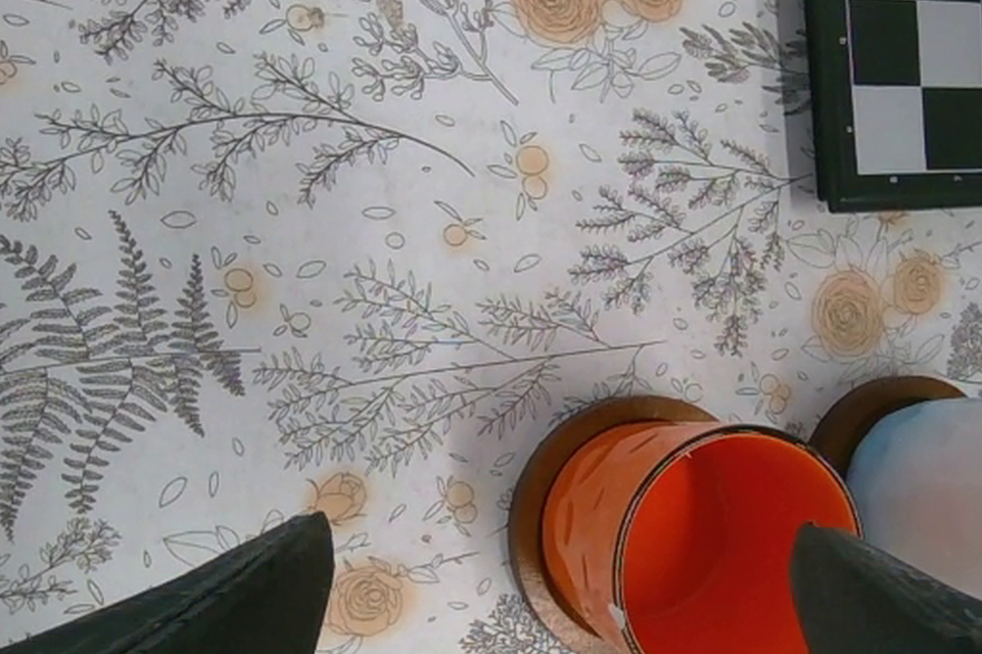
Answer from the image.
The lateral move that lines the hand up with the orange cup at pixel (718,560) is 5.9 centimeters right.
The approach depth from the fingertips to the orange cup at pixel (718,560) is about 9.6 centimeters.
